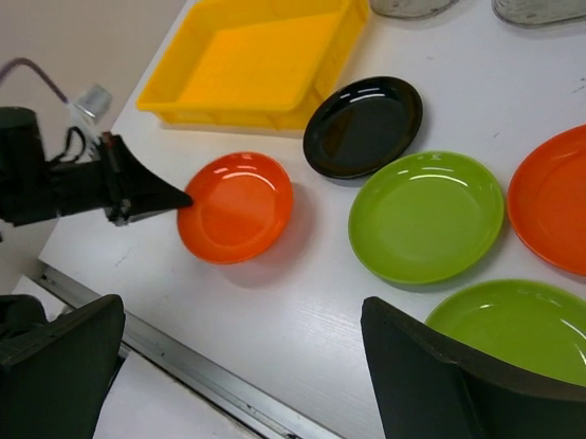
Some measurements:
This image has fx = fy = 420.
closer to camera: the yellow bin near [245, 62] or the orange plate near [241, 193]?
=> Of the yellow bin near [245, 62] and the orange plate near [241, 193], nearest the camera position is the orange plate.
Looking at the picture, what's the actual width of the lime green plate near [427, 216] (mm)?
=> Width-wise, the lime green plate near [427, 216] comes in at 149 millimetres.
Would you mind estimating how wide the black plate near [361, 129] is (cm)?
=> The black plate near [361, 129] has a width of 14.9 centimetres.
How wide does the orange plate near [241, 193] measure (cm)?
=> In reality, the orange plate near [241, 193] is 15.1 centimetres wide.
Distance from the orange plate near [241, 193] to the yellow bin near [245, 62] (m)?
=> The yellow bin near [245, 62] and the orange plate near [241, 193] sit about 0.315 metres from each other.
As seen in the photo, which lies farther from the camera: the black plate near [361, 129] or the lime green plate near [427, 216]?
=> Of the black plate near [361, 129] and the lime green plate near [427, 216], the more distant from the viewpoint is the black plate.
